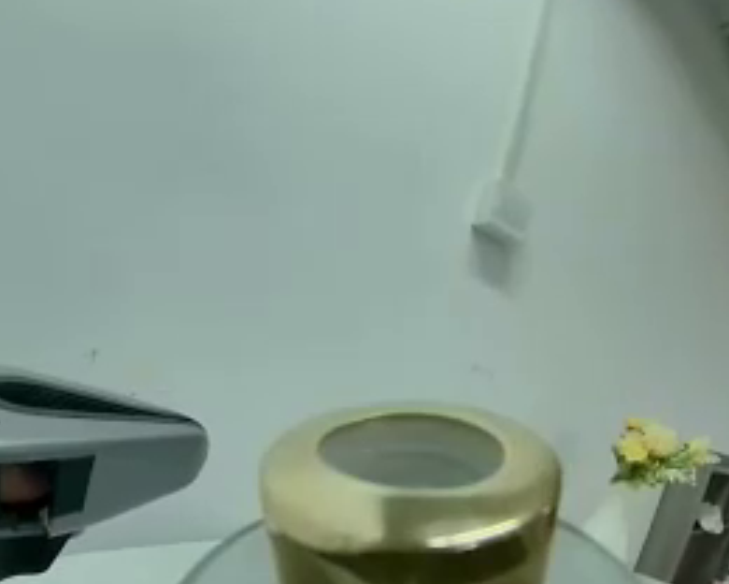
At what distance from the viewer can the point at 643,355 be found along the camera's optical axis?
36.58 inches

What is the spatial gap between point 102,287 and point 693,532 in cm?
170.3

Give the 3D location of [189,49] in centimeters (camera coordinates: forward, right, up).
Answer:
(50.4, -21.8, 30.7)

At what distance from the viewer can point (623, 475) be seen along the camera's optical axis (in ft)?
1.895

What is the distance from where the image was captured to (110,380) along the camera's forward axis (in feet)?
1.545

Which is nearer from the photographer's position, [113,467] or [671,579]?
[113,467]

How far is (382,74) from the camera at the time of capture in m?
0.613

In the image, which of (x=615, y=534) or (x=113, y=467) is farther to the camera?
(x=615, y=534)

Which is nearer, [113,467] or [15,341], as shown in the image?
[113,467]

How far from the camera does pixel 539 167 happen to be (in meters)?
0.747

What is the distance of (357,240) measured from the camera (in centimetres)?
60.3

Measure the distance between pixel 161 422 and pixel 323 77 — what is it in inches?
21.37

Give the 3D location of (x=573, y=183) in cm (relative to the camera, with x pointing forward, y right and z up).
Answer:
(78.8, 40.3, 22.6)

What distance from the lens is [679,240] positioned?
38.83 inches

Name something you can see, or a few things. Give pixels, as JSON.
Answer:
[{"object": "gold collar", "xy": [407, 543]}]

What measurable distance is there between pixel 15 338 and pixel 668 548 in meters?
1.661

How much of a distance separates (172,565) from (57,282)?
14.68 inches

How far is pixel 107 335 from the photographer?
0.471 meters
